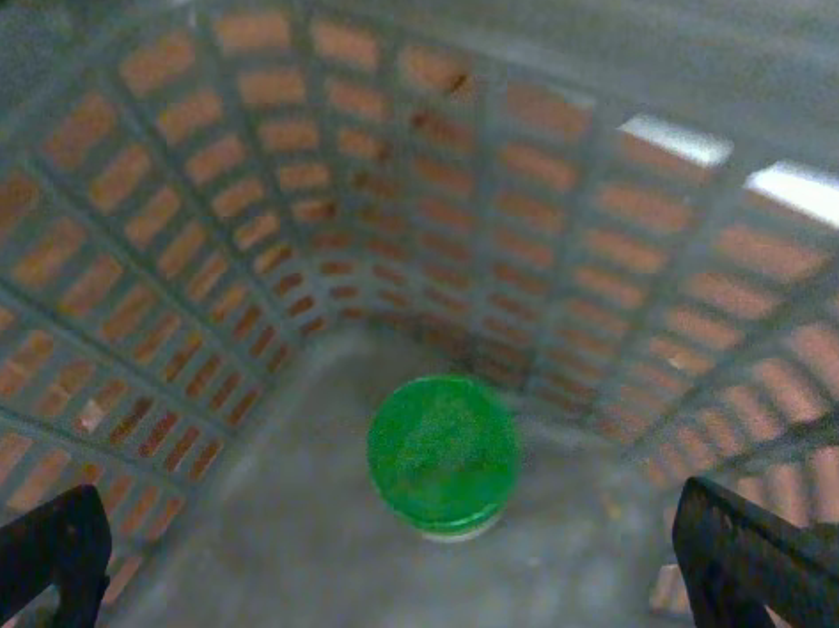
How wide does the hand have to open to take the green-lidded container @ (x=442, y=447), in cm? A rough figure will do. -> roughly 7 cm
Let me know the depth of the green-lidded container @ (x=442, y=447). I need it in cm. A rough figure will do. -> roughly 25 cm
